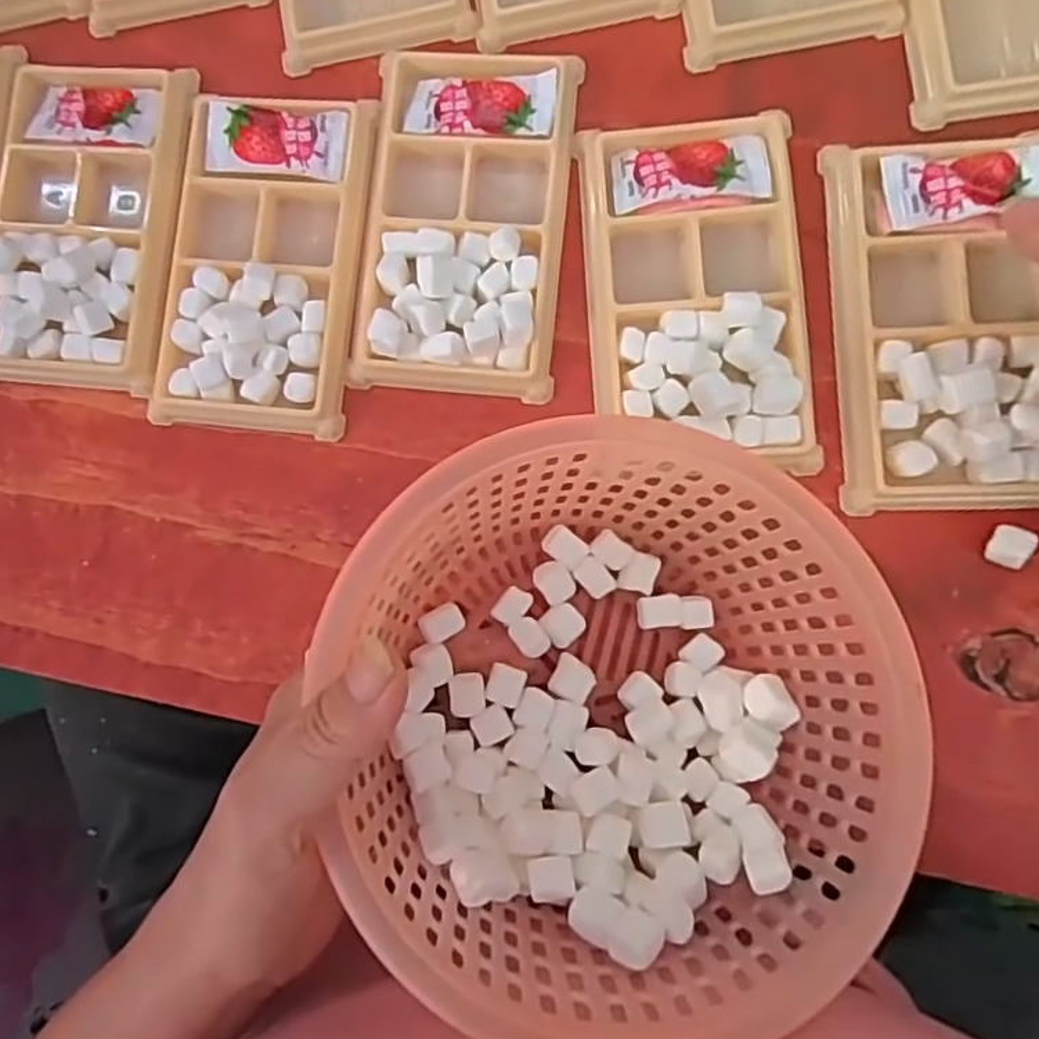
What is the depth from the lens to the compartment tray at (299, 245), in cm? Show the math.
Opposite edges: (284, 99), (249, 431)
True size across the line of sight ≈ 13.2 cm
Size in pixels = √((284 - 249)² + (431 - 99)²) = 334 px
Focal length ≈ 770 px
Depth = focal length × true size / size in pixels = 770 × 13.2 / 334 = 30.4 cm
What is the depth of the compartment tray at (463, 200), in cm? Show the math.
Opposite edges: (484, 53), (450, 392)
True size across the line of sight ≈ 13.0 cm
Size in pixels = √((484 - 450)² + (392 - 53)²) = 341 px
Depth = focal length × true size / size in pixels = 770 × 13.0 / 341 = 29.4 cm
